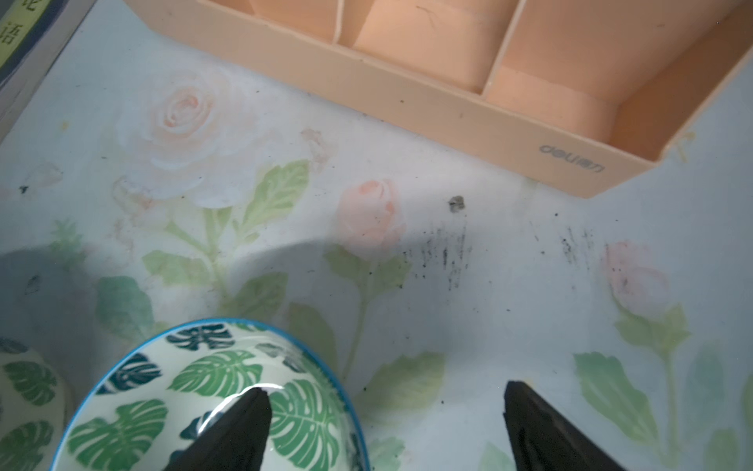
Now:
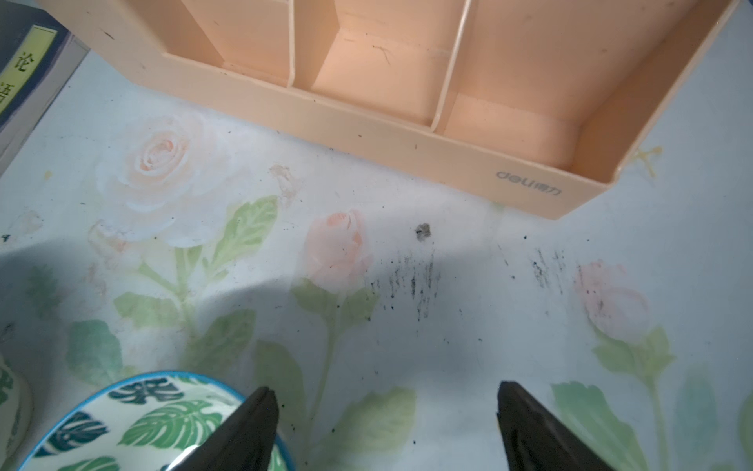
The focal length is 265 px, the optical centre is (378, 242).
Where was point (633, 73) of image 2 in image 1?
[687, 52]
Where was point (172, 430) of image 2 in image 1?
[214, 379]
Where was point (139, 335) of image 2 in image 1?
[169, 293]
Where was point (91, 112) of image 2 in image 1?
[108, 61]
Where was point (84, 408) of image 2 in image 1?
[142, 350]
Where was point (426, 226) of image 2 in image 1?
[460, 199]
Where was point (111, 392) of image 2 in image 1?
[168, 336]
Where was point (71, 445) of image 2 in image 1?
[128, 385]
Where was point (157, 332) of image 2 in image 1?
[188, 291]
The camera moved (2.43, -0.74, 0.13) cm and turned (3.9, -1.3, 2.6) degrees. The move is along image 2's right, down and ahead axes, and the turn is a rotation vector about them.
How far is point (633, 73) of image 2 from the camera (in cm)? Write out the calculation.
In image 1: (687, 52)
Lens distortion: small, but non-square pixels can throw off triangulation
Estimated depth ≈ 12.9 cm
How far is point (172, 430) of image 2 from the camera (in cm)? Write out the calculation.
In image 1: (214, 379)
Lens distortion: small, but non-square pixels can throw off triangulation
Estimated depth ≈ 13.1 cm
